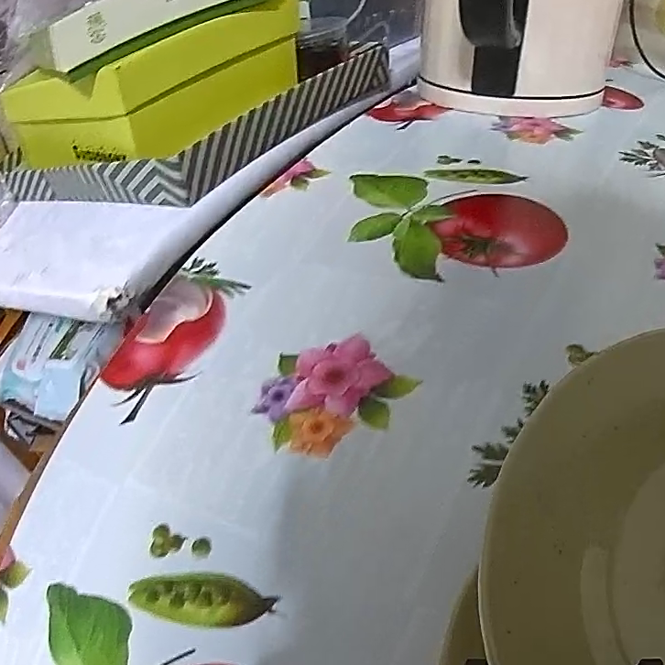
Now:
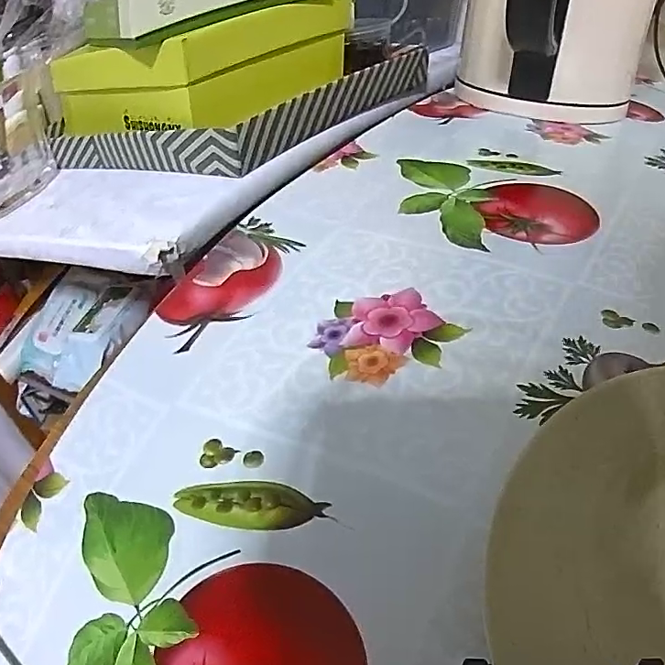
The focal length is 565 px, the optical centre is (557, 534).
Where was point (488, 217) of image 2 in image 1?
[445, 239]
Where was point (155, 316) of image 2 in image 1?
[101, 381]
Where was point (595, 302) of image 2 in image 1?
[560, 337]
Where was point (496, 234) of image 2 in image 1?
[452, 260]
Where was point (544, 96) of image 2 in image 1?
[510, 91]
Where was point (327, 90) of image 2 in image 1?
[276, 103]
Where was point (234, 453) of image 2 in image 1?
[183, 541]
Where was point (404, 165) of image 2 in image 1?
[357, 182]
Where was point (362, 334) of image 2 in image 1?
[306, 395]
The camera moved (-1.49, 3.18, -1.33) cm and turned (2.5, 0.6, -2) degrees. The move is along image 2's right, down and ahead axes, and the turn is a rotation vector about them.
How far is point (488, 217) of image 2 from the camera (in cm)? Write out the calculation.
Match in image 1: (445, 239)
Lens distortion: too large to triangulate
Depth by eye ≈ 25.0 cm
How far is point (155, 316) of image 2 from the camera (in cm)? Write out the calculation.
Match in image 1: (101, 381)
Lens distortion: too large to triangulate
Depth by eye ≈ 18.5 cm
